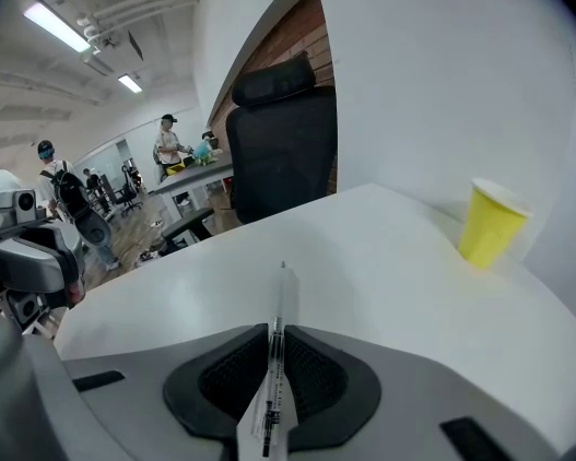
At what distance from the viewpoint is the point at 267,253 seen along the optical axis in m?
0.181

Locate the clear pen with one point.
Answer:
(275,346)

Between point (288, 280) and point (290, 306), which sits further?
point (288, 280)

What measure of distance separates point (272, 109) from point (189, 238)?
78.6 cm

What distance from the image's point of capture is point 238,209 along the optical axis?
787 mm

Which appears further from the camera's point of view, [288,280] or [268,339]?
[288,280]

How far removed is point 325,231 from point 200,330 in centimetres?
17.2

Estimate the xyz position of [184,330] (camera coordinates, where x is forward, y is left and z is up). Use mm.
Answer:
(109, 88, -84)

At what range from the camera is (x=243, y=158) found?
26.66 inches

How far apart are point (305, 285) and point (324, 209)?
0.144m

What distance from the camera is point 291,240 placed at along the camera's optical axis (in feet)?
0.644

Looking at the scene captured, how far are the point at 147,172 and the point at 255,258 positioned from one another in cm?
528.0

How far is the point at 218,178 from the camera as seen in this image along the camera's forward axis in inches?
33.95

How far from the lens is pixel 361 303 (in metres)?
0.119

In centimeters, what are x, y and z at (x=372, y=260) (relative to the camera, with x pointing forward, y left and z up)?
(15.5, -8.5, -2.9)

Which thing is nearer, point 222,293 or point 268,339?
point 268,339

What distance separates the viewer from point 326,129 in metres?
0.472

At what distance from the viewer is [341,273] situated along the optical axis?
0.147 metres
